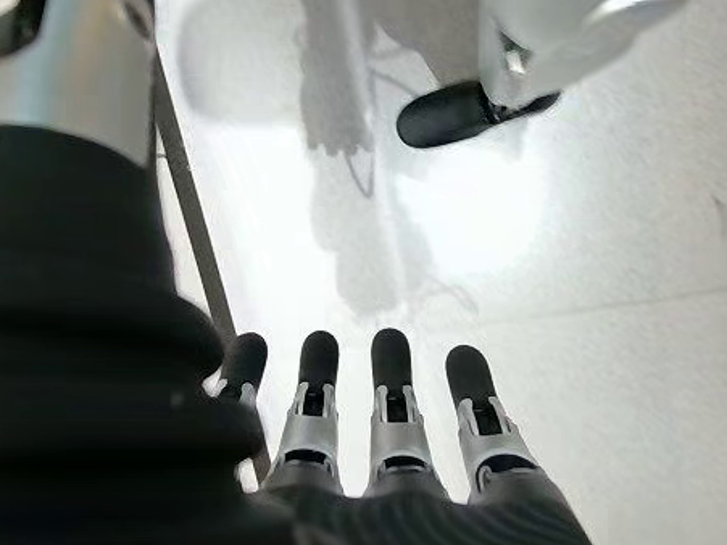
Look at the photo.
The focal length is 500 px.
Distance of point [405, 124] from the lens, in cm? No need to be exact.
around 59 centimeters
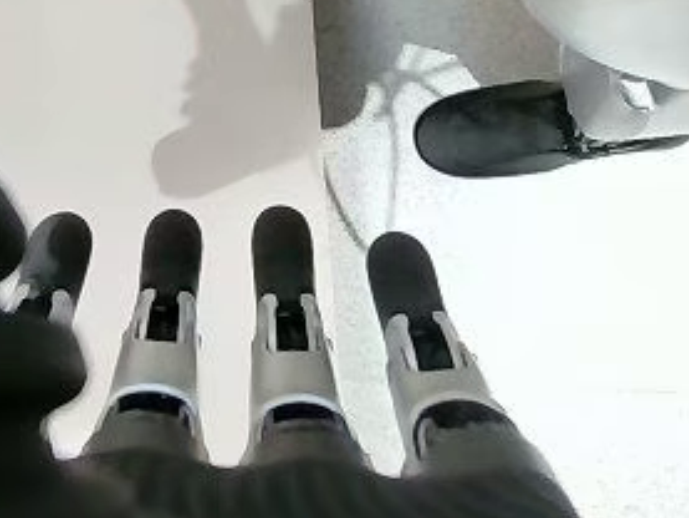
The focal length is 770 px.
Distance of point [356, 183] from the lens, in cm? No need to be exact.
around 60 centimeters
